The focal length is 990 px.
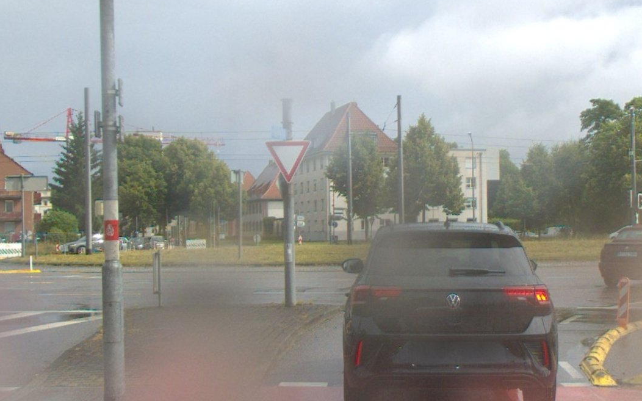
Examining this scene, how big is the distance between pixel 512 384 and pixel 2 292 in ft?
15.1

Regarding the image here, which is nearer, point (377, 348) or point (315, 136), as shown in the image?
point (377, 348)

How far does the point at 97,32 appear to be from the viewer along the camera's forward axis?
25.8 ft

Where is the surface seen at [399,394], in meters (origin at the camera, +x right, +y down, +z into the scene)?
(0.60, 1.42, 7.50)

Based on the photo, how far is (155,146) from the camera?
8.02 m

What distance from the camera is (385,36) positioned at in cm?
1778

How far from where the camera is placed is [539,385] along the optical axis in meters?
7.43

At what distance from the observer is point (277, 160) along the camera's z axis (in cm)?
1814

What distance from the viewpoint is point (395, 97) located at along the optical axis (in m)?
18.2

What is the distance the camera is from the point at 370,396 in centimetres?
747

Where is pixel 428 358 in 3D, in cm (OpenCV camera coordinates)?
(80, 112, 728)

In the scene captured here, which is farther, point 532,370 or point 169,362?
point 169,362

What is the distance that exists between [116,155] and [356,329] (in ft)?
7.46

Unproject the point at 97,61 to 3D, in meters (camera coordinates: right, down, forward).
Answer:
(-1.74, -1.03, 7.88)

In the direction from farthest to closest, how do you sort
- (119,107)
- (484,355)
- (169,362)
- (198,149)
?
(198,149), (169,362), (119,107), (484,355)

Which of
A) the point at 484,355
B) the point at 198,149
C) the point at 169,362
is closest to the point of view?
the point at 484,355

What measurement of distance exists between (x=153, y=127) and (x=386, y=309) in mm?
2273

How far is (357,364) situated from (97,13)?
3.30 meters

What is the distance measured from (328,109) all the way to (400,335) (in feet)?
35.7

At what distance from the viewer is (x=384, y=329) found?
757cm

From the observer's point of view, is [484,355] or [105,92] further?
[105,92]

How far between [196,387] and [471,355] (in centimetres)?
320

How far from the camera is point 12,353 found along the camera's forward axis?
3.76m
